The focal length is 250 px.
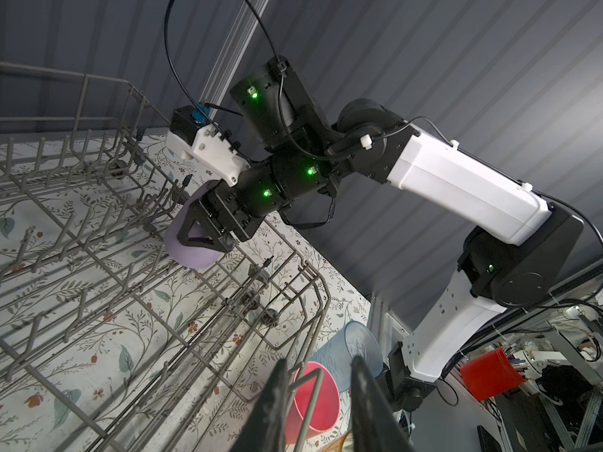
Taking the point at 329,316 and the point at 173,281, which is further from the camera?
the point at 329,316

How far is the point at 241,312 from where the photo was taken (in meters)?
0.436

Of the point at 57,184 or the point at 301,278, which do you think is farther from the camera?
the point at 301,278

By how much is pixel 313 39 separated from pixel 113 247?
59.6 cm

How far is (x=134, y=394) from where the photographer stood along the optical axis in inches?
12.49

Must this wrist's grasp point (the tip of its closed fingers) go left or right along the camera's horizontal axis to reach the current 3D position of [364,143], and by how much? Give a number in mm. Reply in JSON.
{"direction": "right", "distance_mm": 51}

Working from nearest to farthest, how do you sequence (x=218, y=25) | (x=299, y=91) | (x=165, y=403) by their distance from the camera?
1. (x=299, y=91)
2. (x=165, y=403)
3. (x=218, y=25)

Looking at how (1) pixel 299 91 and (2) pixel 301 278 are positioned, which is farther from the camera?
(2) pixel 301 278

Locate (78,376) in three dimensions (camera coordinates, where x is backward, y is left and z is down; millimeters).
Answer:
(-301, 247, 157)

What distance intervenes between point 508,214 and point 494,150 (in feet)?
1.239

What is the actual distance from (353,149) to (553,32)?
0.570 m

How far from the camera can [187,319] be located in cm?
40.7

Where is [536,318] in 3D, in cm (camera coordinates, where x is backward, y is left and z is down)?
(-63.5, -63.2, 23.4)

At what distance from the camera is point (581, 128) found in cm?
48.5

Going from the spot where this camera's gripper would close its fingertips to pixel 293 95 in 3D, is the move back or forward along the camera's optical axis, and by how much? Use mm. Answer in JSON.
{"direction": "forward", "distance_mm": 146}

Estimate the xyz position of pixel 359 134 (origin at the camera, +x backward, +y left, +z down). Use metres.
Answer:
(-0.233, -0.055, -0.080)

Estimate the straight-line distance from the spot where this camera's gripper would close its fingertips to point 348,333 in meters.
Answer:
0.357

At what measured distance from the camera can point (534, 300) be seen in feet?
1.020

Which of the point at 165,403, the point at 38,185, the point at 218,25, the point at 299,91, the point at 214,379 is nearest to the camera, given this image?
the point at 299,91

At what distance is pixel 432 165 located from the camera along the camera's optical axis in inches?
10.07

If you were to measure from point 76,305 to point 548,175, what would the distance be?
2.902 feet

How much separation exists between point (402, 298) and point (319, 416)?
1.637 ft

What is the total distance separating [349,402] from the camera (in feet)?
1.581

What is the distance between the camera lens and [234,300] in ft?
1.270

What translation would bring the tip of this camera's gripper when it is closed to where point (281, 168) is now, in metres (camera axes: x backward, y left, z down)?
(-0.179, 0.028, -0.109)

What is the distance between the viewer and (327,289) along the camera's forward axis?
1.338ft

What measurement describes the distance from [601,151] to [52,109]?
106.6cm
